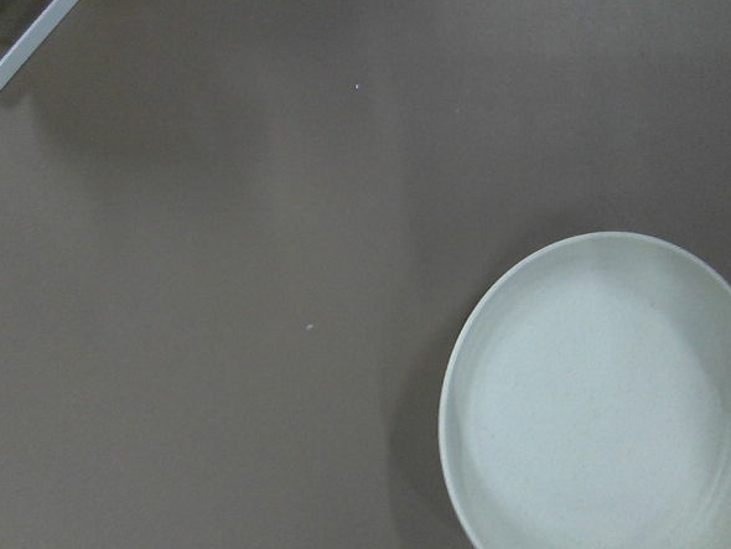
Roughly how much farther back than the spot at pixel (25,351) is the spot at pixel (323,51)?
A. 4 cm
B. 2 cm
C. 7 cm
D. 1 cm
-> A. 4 cm
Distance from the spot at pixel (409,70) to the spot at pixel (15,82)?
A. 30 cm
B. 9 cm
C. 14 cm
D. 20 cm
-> D. 20 cm
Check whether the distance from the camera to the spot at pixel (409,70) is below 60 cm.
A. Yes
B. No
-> A. Yes
